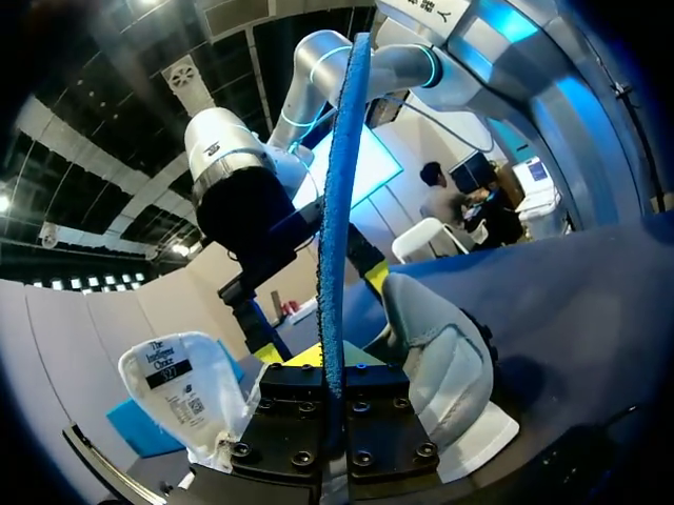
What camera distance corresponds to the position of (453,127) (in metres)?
2.103

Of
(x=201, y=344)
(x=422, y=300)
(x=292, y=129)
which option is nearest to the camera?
(x=422, y=300)

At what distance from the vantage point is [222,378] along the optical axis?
0.125 m

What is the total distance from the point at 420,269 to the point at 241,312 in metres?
0.480

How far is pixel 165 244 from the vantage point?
497.0 cm

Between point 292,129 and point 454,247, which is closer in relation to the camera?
point 292,129

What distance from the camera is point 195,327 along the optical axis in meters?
2.104

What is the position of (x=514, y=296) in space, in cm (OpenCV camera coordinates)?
(20.1, 4.4, 18.8)

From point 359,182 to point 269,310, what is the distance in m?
1.608

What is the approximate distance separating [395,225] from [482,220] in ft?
2.840

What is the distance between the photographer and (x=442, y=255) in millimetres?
1987

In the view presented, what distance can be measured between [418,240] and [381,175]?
0.591m

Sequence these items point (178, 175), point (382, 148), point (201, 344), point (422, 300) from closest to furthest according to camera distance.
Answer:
1. point (422, 300)
2. point (201, 344)
3. point (382, 148)
4. point (178, 175)

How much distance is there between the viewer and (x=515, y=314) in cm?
16.4

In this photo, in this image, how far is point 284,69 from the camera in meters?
2.822

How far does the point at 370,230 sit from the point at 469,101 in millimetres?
1774

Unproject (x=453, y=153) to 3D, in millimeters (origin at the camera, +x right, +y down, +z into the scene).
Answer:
(1500, -1329, 2324)

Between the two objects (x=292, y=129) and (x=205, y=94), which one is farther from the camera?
(x=205, y=94)

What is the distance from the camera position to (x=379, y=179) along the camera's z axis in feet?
5.479

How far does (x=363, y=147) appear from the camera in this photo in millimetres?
1641

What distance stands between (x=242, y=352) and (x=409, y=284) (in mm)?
2766

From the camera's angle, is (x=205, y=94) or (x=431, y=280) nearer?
(x=431, y=280)

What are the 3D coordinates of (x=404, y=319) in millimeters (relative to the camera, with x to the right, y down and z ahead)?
(33, 30, 101)
